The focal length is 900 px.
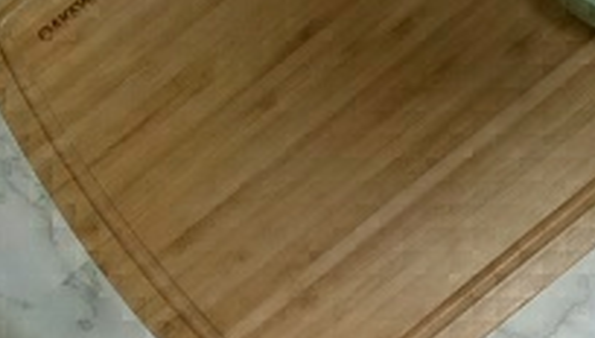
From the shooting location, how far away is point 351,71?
43.3cm

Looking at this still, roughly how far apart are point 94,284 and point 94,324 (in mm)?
20

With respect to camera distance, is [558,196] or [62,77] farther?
[62,77]

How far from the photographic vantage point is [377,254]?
0.427m

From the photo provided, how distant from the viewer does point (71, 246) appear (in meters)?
0.473

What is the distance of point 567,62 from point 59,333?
285 millimetres

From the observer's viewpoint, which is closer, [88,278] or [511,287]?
[511,287]

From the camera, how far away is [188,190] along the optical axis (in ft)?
1.461

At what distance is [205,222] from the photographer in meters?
0.443

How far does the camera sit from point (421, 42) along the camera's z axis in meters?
0.428

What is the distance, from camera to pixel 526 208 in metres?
0.416

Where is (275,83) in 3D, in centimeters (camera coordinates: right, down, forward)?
(-1.1, -4.2, 44.0)

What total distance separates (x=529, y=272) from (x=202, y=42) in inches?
7.60

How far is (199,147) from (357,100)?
3.17 inches

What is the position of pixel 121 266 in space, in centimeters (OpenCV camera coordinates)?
(-8.5, 4.7, 45.0)

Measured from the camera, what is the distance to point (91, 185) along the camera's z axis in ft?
1.493

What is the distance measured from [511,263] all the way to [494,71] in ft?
0.300

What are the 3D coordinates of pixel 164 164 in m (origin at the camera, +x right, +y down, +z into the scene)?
(-0.064, -0.002, 0.448)

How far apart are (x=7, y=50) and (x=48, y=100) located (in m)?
0.035

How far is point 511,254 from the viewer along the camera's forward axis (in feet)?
1.366
